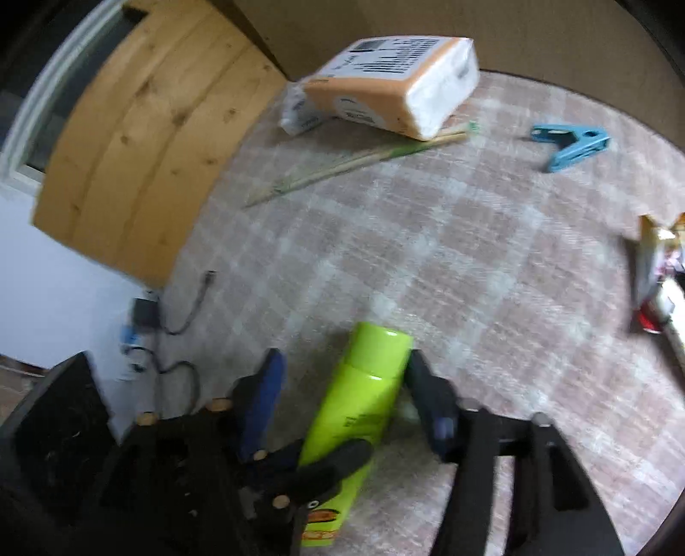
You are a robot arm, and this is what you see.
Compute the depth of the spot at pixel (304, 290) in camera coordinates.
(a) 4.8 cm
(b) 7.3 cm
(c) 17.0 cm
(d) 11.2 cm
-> c
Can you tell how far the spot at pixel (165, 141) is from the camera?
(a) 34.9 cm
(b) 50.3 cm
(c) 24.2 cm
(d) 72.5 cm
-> c
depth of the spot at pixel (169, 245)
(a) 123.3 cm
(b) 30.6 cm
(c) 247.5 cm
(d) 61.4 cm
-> b
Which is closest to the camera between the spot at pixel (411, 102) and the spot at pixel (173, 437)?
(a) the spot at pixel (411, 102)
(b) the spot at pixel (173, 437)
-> b
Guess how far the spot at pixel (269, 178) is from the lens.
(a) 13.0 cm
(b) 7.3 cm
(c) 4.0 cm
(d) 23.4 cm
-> d
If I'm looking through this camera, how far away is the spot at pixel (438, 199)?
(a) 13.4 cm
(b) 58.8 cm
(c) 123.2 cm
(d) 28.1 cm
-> a
